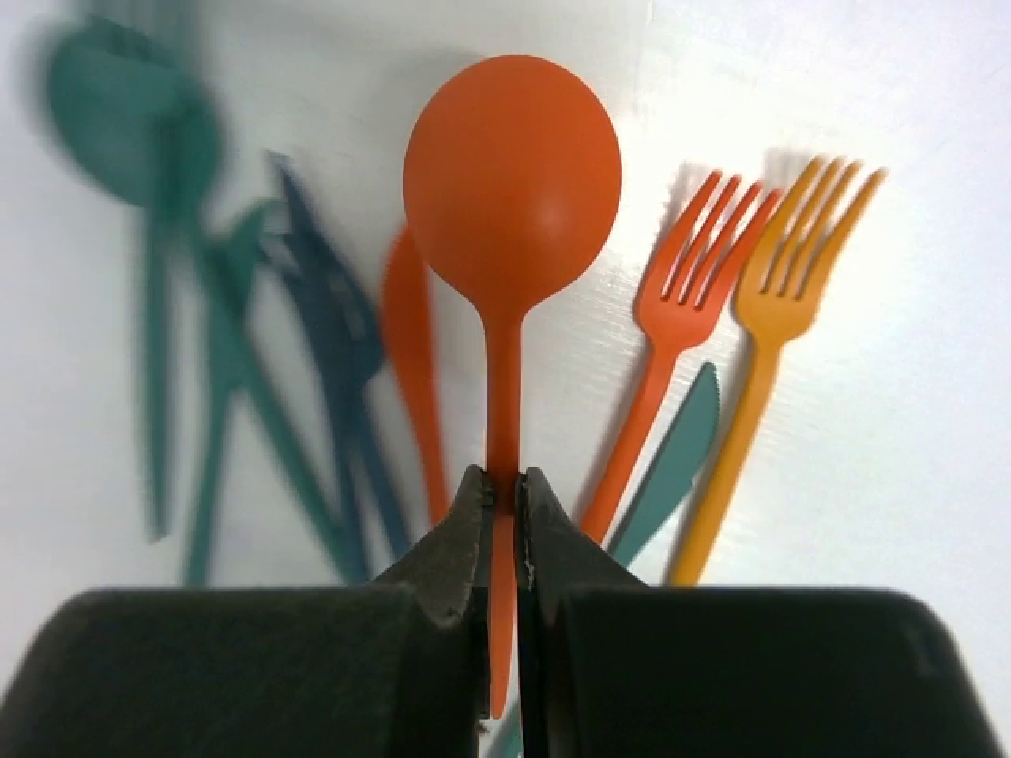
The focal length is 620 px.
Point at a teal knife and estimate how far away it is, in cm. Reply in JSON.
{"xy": [683, 435], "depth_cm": 18.4}
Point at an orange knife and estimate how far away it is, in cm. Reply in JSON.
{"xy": [408, 340], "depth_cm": 17.5}
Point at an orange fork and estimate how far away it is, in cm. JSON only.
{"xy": [683, 291], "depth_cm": 16.9}
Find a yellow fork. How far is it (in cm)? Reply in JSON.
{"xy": [798, 231], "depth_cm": 16.0}
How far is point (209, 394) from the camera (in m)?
0.18
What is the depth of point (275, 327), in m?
0.18
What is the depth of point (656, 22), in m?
0.15
